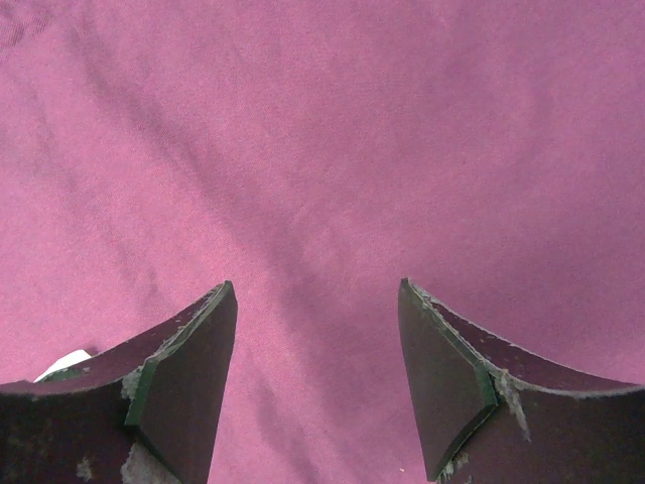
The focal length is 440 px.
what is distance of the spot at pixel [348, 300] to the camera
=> 19.9 cm
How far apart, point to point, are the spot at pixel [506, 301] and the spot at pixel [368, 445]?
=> 9.3 cm
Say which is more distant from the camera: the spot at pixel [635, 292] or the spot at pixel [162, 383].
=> the spot at pixel [635, 292]
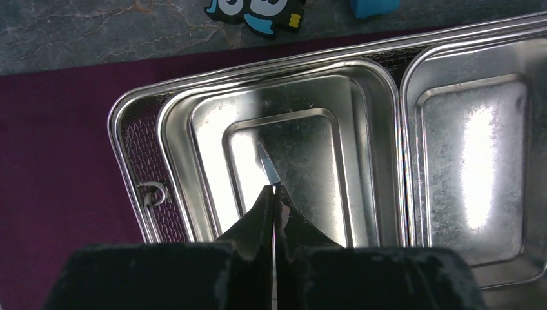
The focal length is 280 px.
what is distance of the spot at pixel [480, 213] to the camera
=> 24.8 cm
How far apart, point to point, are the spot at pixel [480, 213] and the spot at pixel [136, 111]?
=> 29.1 cm
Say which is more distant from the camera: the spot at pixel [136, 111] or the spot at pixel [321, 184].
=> the spot at pixel [321, 184]
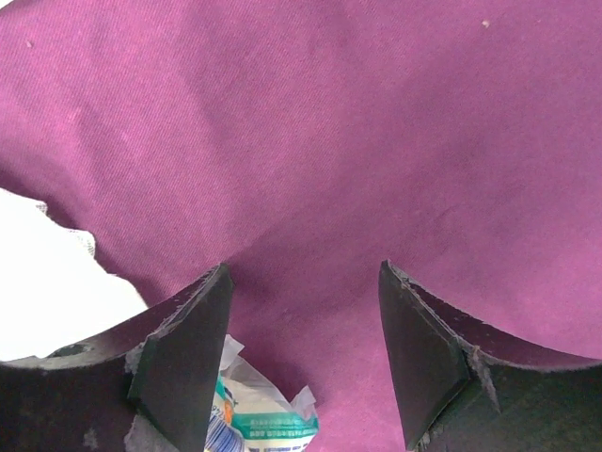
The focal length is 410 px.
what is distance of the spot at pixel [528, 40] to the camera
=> 12.6 cm
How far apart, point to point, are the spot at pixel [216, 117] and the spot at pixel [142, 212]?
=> 4.1 cm
